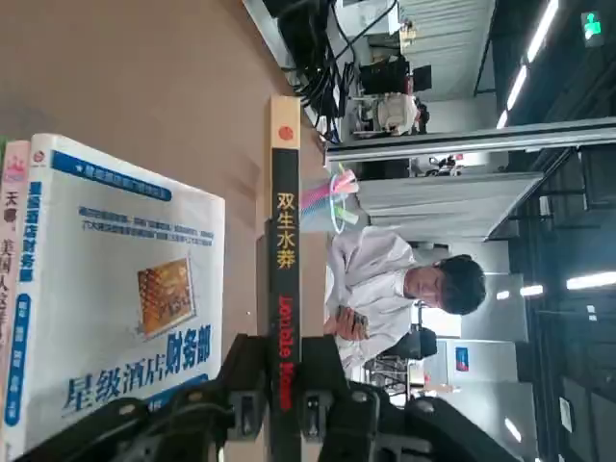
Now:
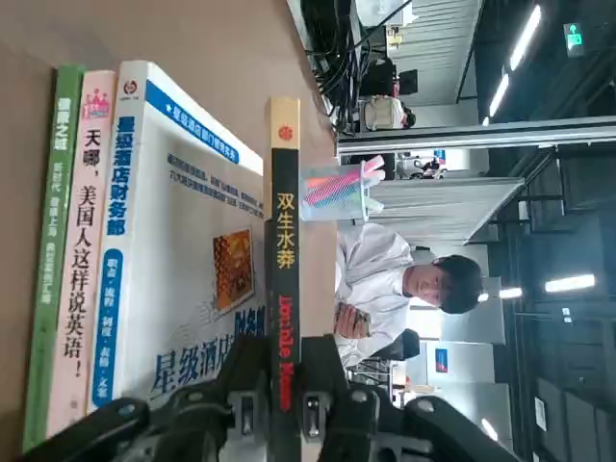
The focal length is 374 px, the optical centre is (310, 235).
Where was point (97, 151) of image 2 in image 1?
[15, 210]
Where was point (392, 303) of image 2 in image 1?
[393, 305]
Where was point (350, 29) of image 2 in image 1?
[328, 43]
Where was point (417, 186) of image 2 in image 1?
[430, 183]
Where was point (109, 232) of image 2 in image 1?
[20, 279]
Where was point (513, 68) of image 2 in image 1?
[531, 60]
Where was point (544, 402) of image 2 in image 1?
[569, 402]
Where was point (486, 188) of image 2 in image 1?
[503, 184]
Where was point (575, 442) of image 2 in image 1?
[603, 444]
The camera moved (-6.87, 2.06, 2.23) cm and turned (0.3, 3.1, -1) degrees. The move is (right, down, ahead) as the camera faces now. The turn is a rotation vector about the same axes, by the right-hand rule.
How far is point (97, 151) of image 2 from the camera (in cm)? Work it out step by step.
In image 1: (15, 210)
Lens distortion: small
Corrected for the turn = (15, 210) rotated by (-0.3, -3.1, 1) degrees = (-19, 205)
Disparity in x = -19 - 97 = -116 px
Pixels from centre = -19 - 310 = -329 px
Depth = (focal length * move right - pixels from centre * move ahead) / disparity = (374 * (-6.87) - (-329) * 2.23) / (-116) = (-2569.38 - (-733.67)) / (-116) = -1835.71 / (-116) = 15.8 cm
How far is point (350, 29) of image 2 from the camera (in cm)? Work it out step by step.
In image 1: (328, 43)
Lens distortion: small
Corrected for the turn = (328, 43) rotated by (-0.3, -3.1, 1) degrees = (311, 46)
Disparity in x = 311 - 350 = -39 px
Pixels from centre = 311 - 310 = 1 px
Depth = (focal length * move right - pixels from centre * move ahead) / disparity = (374 * (-6.87) - 1 * 2.23) / (-39) = (-2569.38 - 2.23) / (-39) = -2571.61 / (-39) = 65.9 cm
